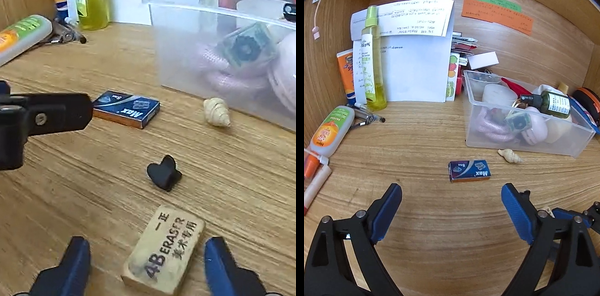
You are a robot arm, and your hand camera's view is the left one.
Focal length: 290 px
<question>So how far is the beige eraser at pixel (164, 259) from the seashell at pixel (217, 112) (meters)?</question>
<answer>0.107 metres</answer>
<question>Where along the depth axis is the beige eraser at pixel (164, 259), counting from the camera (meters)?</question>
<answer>0.119 metres</answer>
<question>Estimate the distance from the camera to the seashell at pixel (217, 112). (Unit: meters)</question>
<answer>0.183 metres</answer>
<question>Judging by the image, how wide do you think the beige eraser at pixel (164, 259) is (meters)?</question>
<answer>0.024 metres</answer>
